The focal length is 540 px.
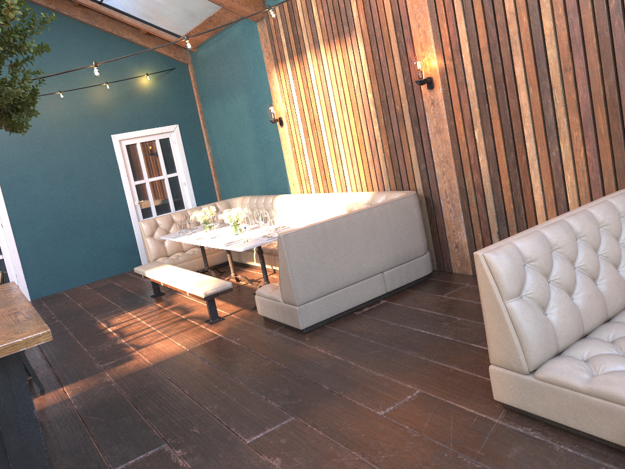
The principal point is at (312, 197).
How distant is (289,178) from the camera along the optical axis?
7.48 metres

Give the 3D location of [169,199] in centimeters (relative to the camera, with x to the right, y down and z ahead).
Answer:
(-243, 2, 922)

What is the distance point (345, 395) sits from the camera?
3.31m

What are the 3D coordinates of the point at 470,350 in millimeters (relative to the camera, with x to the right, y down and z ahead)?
(1046, 1008, 3580)

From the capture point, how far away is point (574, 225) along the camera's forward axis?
9.97 ft

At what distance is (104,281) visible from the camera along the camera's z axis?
834 cm

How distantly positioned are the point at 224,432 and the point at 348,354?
3.60ft

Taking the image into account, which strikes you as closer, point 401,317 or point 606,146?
point 606,146

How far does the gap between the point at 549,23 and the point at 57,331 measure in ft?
18.8

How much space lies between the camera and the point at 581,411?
241 centimetres

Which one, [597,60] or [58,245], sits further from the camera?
[58,245]

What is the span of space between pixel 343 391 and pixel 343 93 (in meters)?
3.60

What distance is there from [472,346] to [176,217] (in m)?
5.36

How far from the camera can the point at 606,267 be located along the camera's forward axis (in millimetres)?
3032

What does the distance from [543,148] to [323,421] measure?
8.70 ft

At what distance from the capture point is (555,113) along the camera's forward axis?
408 cm

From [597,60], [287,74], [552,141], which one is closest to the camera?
[597,60]

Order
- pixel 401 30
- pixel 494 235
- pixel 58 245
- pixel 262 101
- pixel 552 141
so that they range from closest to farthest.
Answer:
pixel 552 141 < pixel 494 235 < pixel 401 30 < pixel 262 101 < pixel 58 245

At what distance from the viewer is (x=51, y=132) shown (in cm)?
820

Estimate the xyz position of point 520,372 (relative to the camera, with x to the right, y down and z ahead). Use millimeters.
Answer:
(1024, 858, 2661)

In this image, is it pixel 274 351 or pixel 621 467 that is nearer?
pixel 621 467

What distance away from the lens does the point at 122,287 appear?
25.1 feet

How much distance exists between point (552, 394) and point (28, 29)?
9.99 feet
